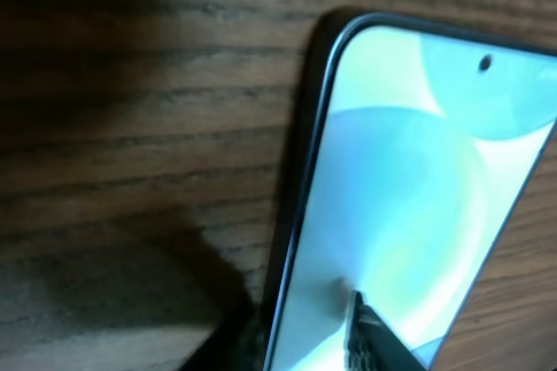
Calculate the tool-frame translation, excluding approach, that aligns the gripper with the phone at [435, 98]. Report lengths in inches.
Go 1.1 inches to the right and 2.2 inches up.

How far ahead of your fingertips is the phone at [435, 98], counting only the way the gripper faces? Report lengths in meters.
About 0.007 meters along the axis.

